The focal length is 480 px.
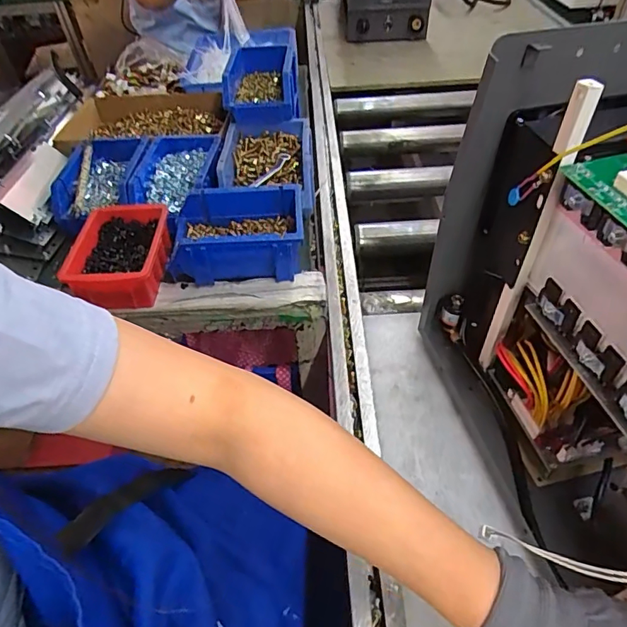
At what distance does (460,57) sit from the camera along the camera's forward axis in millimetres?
1167

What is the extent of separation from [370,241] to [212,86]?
39.1 centimetres

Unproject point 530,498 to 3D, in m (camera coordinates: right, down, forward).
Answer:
(0.186, 0.159, 0.410)

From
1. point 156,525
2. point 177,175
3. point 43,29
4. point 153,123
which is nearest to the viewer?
point 156,525

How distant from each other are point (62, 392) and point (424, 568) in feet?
0.757

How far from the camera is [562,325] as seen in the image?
0.357 meters

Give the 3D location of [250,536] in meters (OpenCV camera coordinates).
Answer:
(-0.066, 0.236, 0.504)

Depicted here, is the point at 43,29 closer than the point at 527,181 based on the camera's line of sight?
No

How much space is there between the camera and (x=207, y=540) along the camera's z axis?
1.597ft

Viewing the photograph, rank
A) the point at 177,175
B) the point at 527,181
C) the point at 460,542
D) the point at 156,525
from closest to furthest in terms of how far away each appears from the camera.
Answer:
the point at 460,542 < the point at 527,181 < the point at 156,525 < the point at 177,175

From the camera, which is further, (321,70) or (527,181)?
(321,70)

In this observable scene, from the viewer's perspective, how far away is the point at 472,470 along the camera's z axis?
1.419 ft

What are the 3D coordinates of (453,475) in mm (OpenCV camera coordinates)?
(127, 147, 431)

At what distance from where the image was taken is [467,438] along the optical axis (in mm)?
454

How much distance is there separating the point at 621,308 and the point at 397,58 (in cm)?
103.7

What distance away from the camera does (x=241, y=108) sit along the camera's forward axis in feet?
2.321

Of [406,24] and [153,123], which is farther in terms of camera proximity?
[406,24]

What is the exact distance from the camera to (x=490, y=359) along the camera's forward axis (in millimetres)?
468

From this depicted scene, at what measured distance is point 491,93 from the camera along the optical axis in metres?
0.366

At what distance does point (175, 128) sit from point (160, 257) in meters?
0.328

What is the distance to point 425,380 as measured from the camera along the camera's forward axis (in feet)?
1.641

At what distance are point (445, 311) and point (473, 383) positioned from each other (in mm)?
78

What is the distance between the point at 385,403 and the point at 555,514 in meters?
0.175
